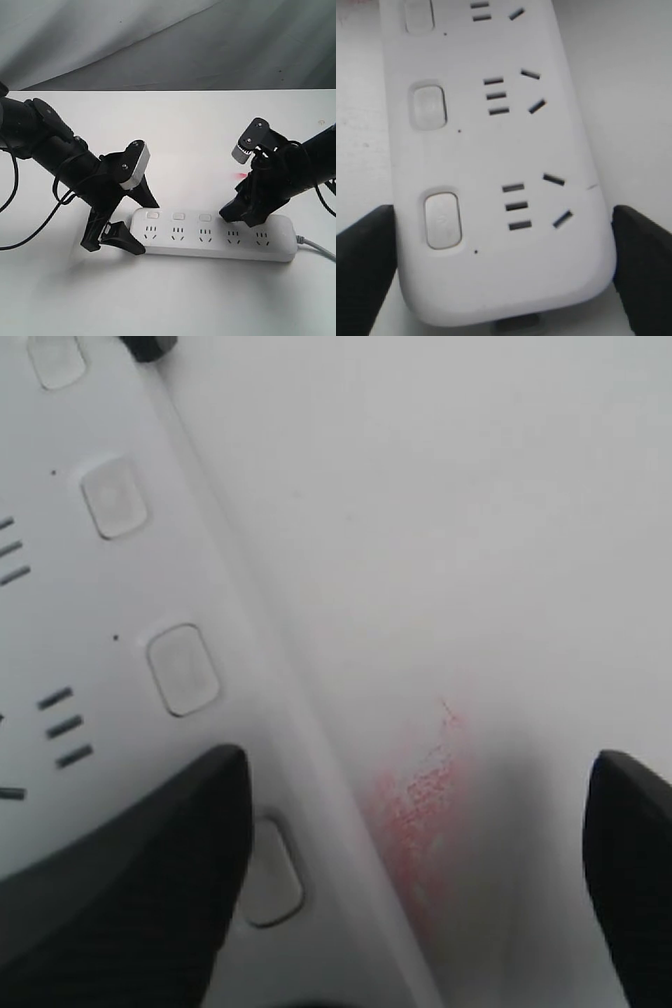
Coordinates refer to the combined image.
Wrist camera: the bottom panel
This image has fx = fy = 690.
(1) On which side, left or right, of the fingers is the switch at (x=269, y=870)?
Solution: left
